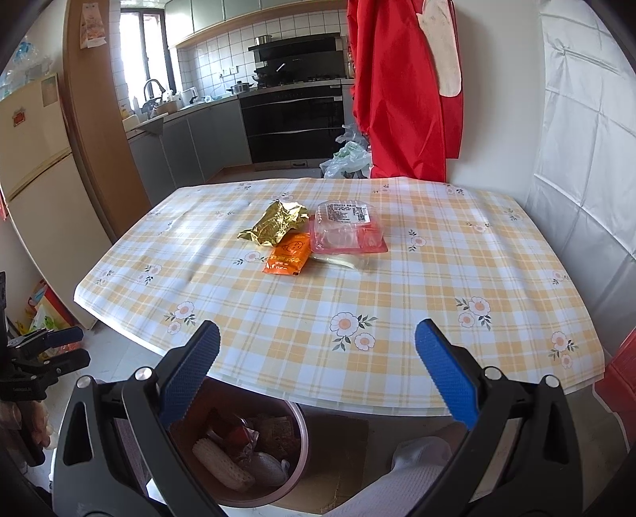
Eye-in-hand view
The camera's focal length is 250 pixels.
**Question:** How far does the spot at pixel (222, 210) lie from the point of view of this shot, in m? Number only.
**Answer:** 0.619

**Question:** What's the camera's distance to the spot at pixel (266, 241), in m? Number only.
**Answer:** 0.461

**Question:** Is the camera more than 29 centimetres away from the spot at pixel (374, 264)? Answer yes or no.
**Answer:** Yes

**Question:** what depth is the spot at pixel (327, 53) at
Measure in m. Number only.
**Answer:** 1.713

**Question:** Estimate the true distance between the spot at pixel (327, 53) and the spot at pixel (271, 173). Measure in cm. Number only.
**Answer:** 131.5

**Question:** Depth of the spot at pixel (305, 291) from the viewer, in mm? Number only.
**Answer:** 375

